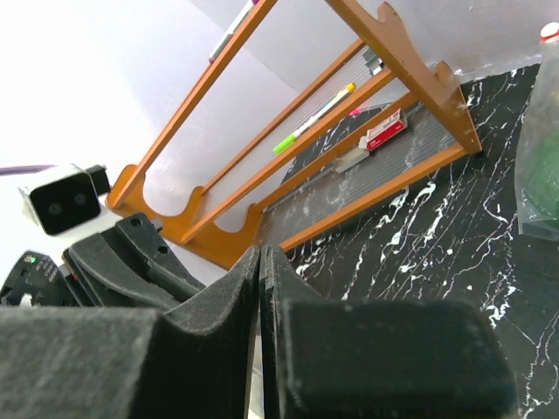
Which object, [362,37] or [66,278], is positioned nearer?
[66,278]

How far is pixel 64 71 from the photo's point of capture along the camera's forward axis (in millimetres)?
636

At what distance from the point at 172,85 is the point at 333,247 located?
480 millimetres

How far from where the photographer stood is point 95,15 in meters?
0.65

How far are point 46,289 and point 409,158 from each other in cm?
45.5

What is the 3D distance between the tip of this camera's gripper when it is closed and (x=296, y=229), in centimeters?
50.1

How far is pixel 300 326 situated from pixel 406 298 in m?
0.38

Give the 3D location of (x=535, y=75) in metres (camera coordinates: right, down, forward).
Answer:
(0.298, -0.160, 0.397)

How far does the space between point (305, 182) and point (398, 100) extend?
251 mm

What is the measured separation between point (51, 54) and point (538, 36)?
760 mm

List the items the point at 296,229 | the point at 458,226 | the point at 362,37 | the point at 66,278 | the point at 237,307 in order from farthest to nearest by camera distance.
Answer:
the point at 296,229, the point at 458,226, the point at 362,37, the point at 66,278, the point at 237,307

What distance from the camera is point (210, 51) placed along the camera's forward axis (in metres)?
0.74

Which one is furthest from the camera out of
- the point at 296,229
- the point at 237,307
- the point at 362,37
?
the point at 296,229

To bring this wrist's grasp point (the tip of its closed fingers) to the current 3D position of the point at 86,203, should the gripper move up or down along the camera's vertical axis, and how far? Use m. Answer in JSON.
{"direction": "up", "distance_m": 0.023}

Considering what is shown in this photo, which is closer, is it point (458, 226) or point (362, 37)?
point (362, 37)

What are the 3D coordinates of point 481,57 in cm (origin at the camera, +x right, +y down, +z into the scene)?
(27.2, -21.0, 45.8)

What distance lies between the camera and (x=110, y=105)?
0.68 m

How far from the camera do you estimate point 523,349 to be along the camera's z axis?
269 mm

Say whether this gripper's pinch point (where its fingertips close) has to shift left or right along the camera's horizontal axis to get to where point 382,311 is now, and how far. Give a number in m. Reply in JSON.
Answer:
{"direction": "right", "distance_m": 0.018}

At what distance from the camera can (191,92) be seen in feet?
1.34

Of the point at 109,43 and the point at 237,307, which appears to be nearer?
the point at 237,307

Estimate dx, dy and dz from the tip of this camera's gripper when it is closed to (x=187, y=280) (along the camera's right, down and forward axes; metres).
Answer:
(-0.051, 0.026, 0.068)

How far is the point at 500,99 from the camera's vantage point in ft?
1.38

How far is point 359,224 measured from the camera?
51.3 cm

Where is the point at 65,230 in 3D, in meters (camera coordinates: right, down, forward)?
(-0.155, 0.012, 0.245)

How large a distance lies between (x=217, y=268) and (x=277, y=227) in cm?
18.8

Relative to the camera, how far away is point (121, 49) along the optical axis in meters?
0.67
